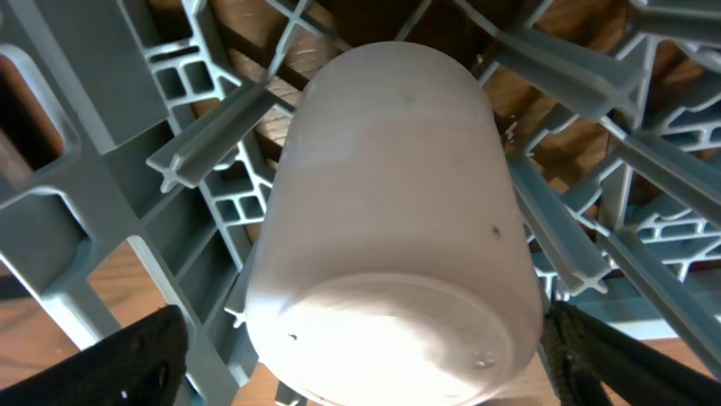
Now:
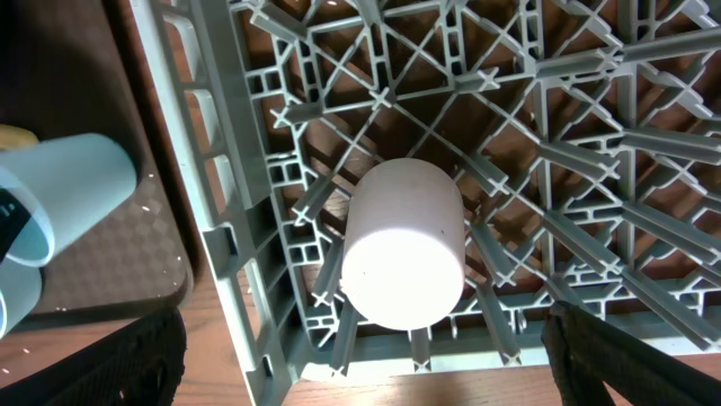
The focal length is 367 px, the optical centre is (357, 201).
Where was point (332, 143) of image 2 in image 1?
[265, 21]
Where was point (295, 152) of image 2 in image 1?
[195, 42]
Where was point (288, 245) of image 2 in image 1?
[214, 197]
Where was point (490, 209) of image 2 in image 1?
[535, 130]
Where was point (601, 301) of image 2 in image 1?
[683, 262]
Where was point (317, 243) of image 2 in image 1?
[256, 192]
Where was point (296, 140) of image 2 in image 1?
[194, 18]
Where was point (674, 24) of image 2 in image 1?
out of view
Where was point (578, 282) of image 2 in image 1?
[656, 238]
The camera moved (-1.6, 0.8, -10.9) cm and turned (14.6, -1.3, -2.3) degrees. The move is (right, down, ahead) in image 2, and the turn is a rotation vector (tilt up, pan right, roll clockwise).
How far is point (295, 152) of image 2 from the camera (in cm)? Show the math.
Same point in image 1: (195, 42)
Lens distortion: small
With the camera's turn undone = (195, 42) rotated by (-14.6, 1.3, 2.3) degrees = (220, 139)
Disparity in x = 220 − 295 = -75 px
Pixels from centre = 220 − 357 = -137 px
Depth = (focal length × move right − pixels from centre × move ahead) / disparity = (367 × (-1.6) − (-137) × (-10.9)) / (-75) = (-587.2 − 1493.3) / (-75) = -2080.5 / (-75) = 27.7 cm
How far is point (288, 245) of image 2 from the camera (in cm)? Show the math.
Same point in image 1: (214, 197)
Lens distortion: small
With the camera's turn undone = (214, 197) rotated by (-14.6, 1.3, 2.3) degrees = (218, 286)
Disparity in x = 218 − 288 = -70 px
Pixels from centre = 218 − 357 = -139 px
Depth = (focal length × move right − pixels from centre × move ahead) / disparity = (367 × (-1.6) − (-139) × (-10.9)) / (-70) = (-587.2 − 1515.1) / (-70) = -2102.3 / (-70) = 30.0 cm
